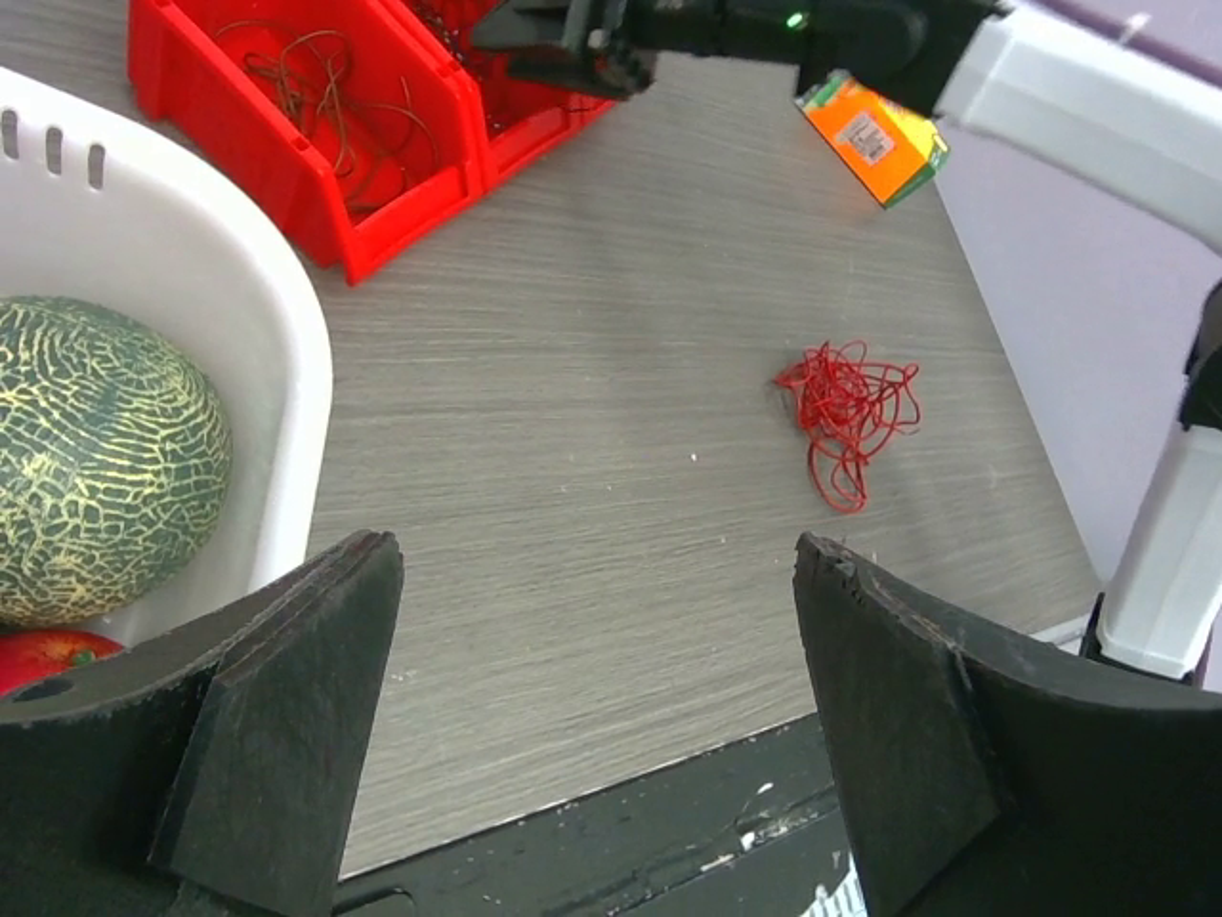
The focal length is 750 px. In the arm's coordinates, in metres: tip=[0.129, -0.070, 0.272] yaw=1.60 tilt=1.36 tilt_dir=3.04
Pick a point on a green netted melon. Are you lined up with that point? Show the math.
Green netted melon: at (117, 444)
Spot straight below the gripper: (316, 706)
Gap right in the picture ≈ -0.095 m
Gap up in the picture ≈ 0.061 m
Picture right, in the arm's axes = (cos(yaw), sin(yaw)) = (cos(1.60), sin(1.60)) = (-0.029, 1.000)
Picture up, in the arm's axes = (-sin(yaw), cos(yaw)) = (-1.000, -0.029)
Move = gap right × picture right + gap up × picture up = -0.095 × (-0.029, 1.000) + 0.061 × (-1.000, -0.029) = (-0.058, -0.097) m
New position = tip + move = (0.129, -0.070) + (-0.058, -0.097) = (0.071, -0.167) m
Distance to move = √((-0.058)² + (-0.097)²) = 0.113 m
Lined up (within 0.02 m)? 0.113 ≥ 0.02, so no
